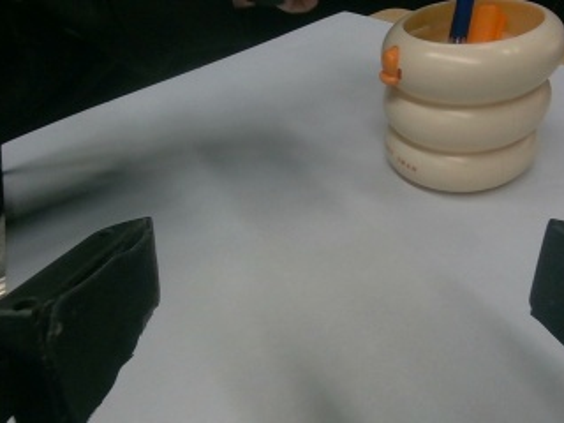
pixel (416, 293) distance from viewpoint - 8.1 in.
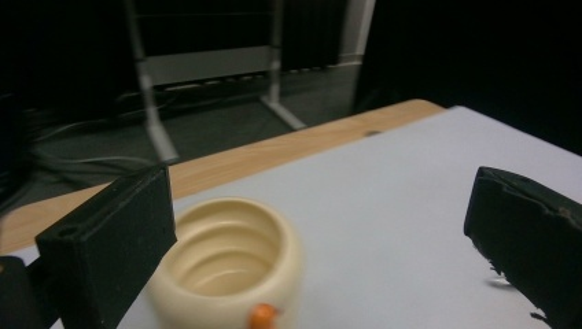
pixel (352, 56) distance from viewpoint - 111.2 in.
